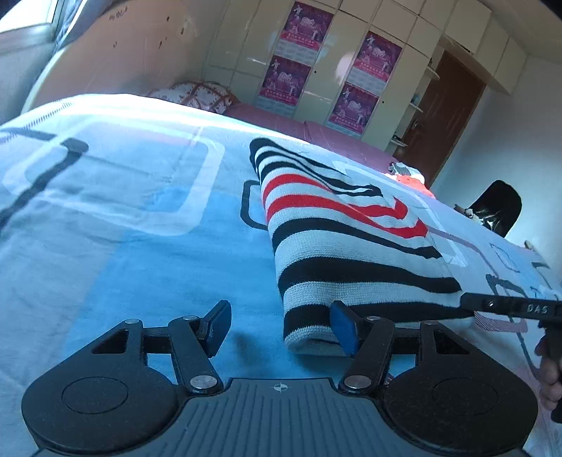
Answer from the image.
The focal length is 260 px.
Input: how about the point at 217,78, is it farther than 0.9 m from the camera
Output: Yes.
Input: From the camera, how far is the point at 241,166?
Output: I'd say 0.36 m.
Input: Please compare the point at 183,69 and the point at 310,105 and say which is nearer to the camera.
Output: The point at 183,69.
Input: I'd like the distance from the camera to the point at 274,70.
Output: Roughly 2.17 m.
Input: Looking at this photo, what's the depth of the point at 180,83?
Output: Roughly 1.50 m.
Input: Could you estimate how far the point at 138,70 is from the camera?
Output: Close to 0.96 m.
